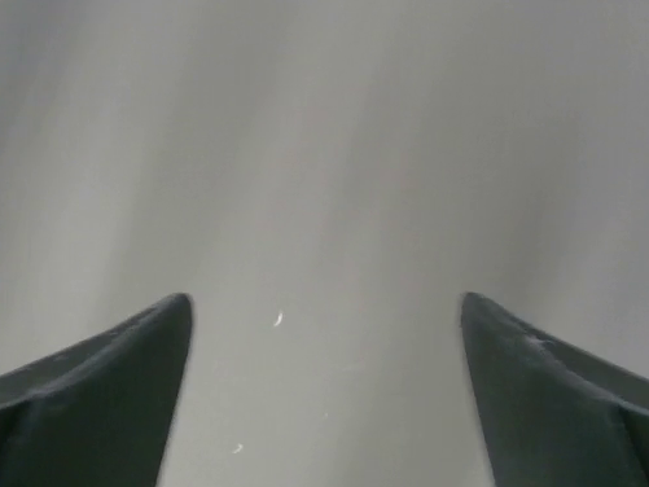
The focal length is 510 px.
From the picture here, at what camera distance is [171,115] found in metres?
0.439

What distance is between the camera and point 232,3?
0.417 meters

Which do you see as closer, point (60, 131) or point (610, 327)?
point (610, 327)

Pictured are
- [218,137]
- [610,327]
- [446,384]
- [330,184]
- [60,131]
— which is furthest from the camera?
[60,131]

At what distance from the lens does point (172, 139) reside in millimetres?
437

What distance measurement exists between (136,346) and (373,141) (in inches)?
10.85

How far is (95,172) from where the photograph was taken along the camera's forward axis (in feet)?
1.562

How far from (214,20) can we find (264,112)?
10.1 cm

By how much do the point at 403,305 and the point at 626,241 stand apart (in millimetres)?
140

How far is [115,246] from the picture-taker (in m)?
0.459

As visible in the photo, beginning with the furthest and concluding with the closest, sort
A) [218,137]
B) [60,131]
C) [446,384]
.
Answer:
[60,131]
[218,137]
[446,384]

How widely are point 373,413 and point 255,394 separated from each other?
0.095m

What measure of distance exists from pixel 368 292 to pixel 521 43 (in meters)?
0.191

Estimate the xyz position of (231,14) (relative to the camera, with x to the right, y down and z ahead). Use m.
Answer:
(-0.077, -0.189, 0.417)

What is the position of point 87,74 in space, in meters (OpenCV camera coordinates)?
(-0.228, -0.163, 0.488)

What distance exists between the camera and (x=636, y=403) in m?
0.075

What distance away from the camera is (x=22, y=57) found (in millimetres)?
533

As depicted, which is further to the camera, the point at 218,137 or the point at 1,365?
the point at 1,365

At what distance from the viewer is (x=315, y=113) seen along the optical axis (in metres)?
0.379

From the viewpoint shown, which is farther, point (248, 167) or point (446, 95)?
point (248, 167)

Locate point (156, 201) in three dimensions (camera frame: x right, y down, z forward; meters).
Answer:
(-0.145, -0.036, 0.441)

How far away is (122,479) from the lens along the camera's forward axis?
0.103 metres

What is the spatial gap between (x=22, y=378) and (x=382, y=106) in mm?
308
